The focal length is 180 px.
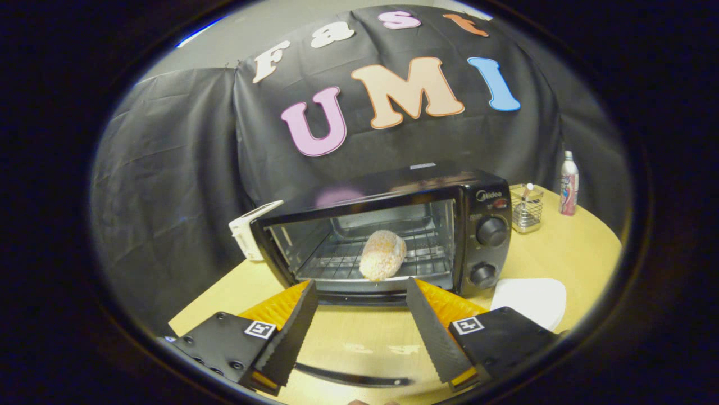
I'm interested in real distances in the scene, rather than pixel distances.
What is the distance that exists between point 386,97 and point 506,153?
0.503 m

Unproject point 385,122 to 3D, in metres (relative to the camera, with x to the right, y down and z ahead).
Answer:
(0.075, -0.353, 0.583)

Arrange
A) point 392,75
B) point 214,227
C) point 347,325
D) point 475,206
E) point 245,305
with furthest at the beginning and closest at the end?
point 214,227 → point 392,75 → point 245,305 → point 347,325 → point 475,206

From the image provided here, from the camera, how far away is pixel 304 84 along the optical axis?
585 millimetres

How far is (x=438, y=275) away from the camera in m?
0.241

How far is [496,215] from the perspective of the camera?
15.4 centimetres

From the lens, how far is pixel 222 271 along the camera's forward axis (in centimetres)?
61.8

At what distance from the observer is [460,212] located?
0.559 feet

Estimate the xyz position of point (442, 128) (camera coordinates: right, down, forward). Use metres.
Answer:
(0.273, -0.324, 0.540)

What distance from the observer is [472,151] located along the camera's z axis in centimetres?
54.6

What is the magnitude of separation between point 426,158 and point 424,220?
32.2cm

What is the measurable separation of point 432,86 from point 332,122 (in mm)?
413

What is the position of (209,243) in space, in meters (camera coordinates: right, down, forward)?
(-0.686, 0.170, 0.592)

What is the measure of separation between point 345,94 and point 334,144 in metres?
0.238

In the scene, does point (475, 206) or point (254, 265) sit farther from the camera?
point (254, 265)

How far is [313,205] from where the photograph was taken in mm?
231

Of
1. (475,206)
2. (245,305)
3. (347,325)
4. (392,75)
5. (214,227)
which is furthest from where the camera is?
(214,227)

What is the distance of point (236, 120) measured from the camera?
2.337 feet

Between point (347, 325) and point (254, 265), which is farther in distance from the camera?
point (254, 265)

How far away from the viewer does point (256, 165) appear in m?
0.770

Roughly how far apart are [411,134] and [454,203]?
507 mm

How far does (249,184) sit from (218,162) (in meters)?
0.226
